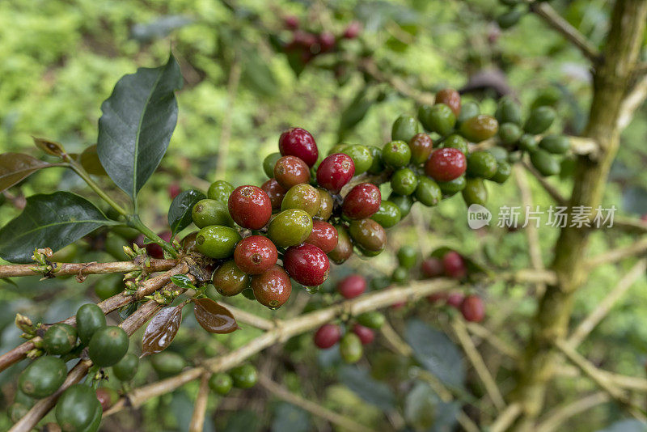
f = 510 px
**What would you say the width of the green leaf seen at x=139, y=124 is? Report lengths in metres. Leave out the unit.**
0.028

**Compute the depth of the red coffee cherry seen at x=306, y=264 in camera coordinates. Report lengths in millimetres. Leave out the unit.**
158

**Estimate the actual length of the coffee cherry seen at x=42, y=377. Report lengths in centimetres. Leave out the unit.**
1.4

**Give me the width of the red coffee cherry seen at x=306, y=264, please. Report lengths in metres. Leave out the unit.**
0.015

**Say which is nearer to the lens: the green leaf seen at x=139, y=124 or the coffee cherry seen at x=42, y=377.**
coffee cherry

